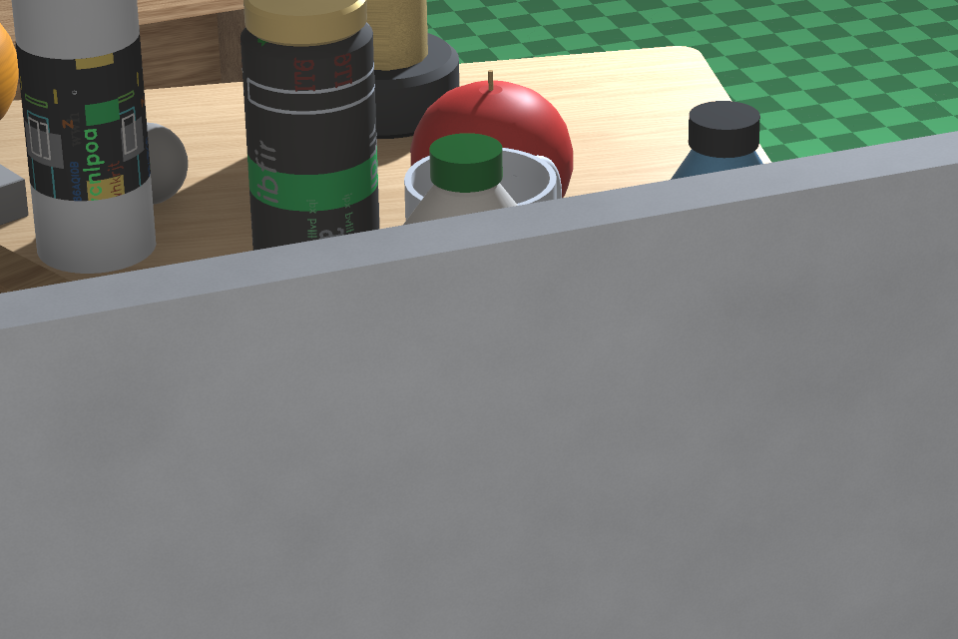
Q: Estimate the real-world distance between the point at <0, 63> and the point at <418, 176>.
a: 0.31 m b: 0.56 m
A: a
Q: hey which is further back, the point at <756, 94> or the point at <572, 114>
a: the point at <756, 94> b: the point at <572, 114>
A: a
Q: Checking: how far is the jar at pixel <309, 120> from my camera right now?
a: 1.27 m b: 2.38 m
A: a
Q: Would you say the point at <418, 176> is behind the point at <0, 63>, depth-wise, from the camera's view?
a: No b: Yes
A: a
